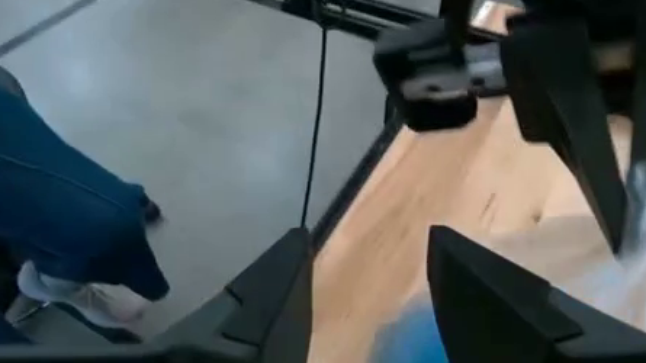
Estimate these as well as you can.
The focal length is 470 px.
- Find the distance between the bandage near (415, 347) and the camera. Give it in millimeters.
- 422 millimeters
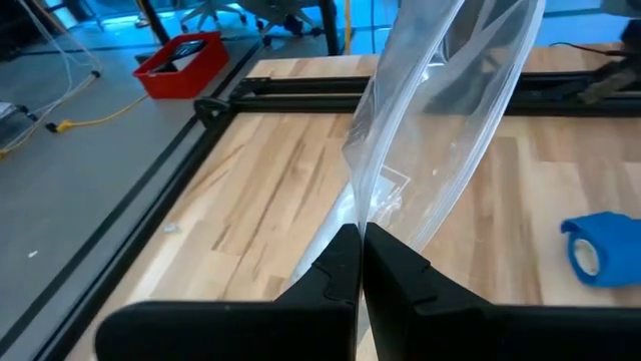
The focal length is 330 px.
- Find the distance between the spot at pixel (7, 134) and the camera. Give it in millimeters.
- 2417 millimeters
